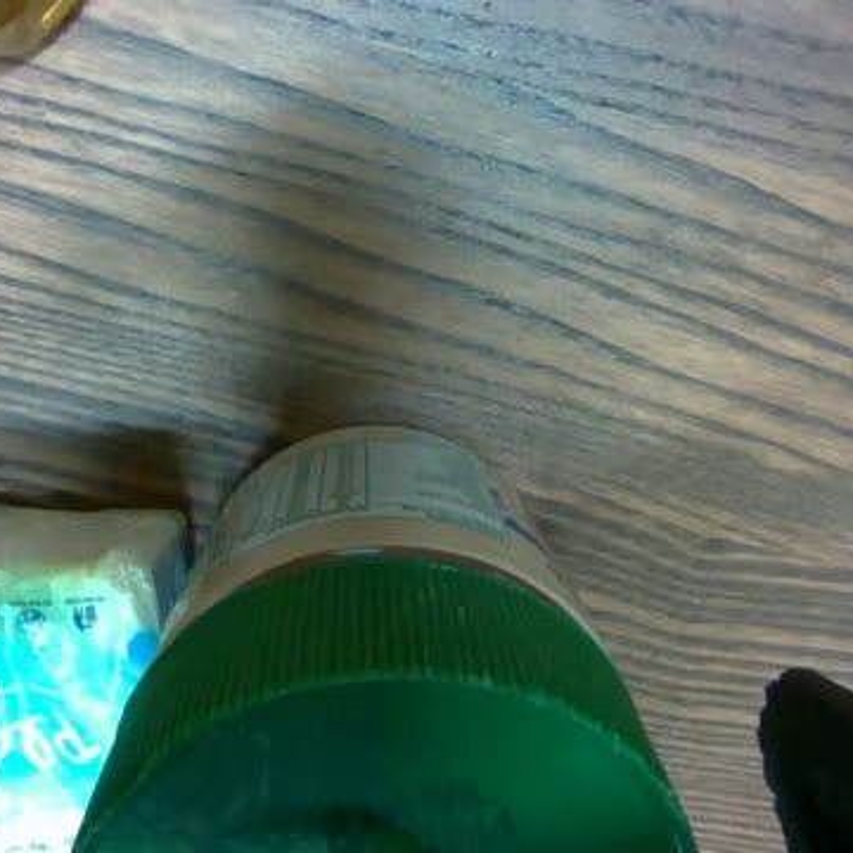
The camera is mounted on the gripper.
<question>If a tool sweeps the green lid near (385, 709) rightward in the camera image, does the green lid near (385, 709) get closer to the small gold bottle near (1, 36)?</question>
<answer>no</answer>
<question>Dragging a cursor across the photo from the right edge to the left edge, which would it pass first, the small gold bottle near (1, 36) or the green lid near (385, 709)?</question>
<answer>the green lid</answer>
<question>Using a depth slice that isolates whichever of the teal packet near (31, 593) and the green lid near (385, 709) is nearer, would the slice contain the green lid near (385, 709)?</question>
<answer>yes</answer>
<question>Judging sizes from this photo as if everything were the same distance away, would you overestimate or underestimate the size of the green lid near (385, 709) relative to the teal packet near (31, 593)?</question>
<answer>overestimate</answer>
